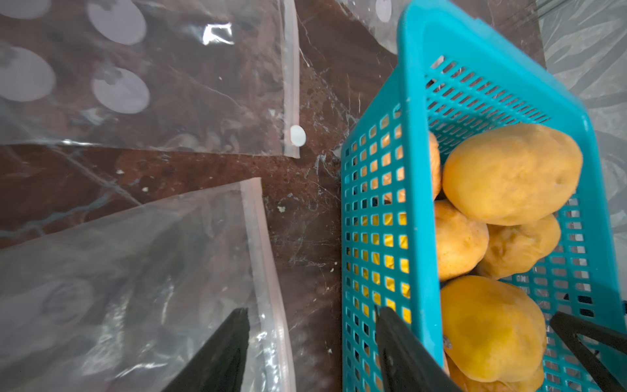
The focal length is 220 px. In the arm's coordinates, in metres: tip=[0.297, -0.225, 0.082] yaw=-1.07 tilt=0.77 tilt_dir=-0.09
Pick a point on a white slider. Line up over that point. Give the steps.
White slider: at (297, 136)
Where the gripper would land: (271, 288)
Gap right in the image ≈ 0.021 m
Gap up in the image ≈ 0.105 m
Image right, in the arm's axes = (cos(yaw), sin(yaw)) = (cos(-1.07), sin(-1.07)) = (0.480, -0.877)
Image up, in the arm's axes = (-sin(yaw), cos(yaw)) = (0.877, 0.480)
Move = gap right × image right + gap up × image up = 0.021 × (0.480, -0.877) + 0.105 × (0.877, 0.480) = (0.102, 0.032) m
New position = tip + move = (0.297, -0.225) + (0.102, 0.032) = (0.399, -0.193) m
Distance to move = √(0.102² + 0.032²) = 0.107 m
Lined up already (within 0.02 m)? 0.107 ≥ 0.02, so no
